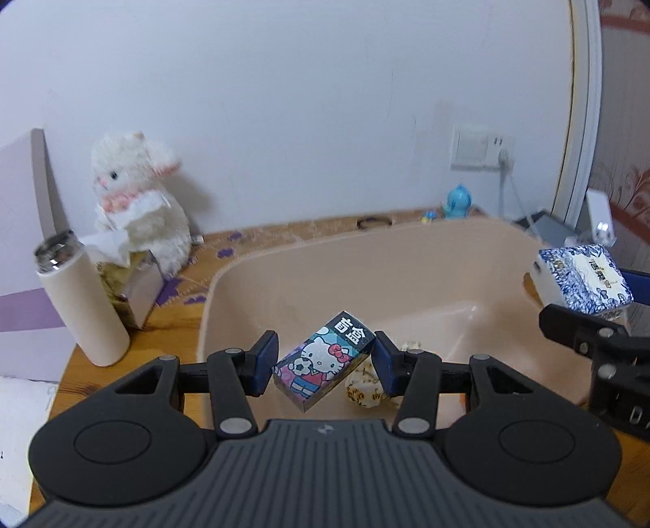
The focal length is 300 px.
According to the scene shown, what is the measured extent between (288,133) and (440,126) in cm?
29.3

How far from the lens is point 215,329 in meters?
0.192

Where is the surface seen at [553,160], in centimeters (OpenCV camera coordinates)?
(60.5, -28.3, 60.6)

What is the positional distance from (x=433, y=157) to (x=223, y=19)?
465 mm

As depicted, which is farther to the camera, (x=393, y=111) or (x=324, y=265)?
(x=393, y=111)

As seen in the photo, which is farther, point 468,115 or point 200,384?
point 468,115

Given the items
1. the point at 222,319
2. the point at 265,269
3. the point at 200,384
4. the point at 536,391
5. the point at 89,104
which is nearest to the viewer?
the point at 536,391

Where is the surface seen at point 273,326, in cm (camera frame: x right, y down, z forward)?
(-5.1, 5.7, 28.1)

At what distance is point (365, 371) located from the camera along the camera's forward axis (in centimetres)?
25.8

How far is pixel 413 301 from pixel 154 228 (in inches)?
14.24

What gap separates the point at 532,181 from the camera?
0.631 metres

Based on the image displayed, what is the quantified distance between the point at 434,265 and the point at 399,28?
16.65 inches

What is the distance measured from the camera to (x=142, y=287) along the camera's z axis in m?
0.349

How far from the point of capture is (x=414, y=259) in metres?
0.292

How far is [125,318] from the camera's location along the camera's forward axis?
31.9 cm

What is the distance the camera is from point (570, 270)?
4.80 inches

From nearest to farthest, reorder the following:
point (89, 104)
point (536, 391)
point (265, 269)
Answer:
point (536, 391), point (265, 269), point (89, 104)

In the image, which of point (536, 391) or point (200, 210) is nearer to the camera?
point (536, 391)

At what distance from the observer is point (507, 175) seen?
1.985 feet

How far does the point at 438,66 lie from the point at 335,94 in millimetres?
210

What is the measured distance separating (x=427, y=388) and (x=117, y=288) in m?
0.372

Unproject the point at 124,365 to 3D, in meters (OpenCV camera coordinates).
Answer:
(-0.239, 0.117, 0.286)

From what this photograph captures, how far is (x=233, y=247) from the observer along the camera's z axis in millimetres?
496
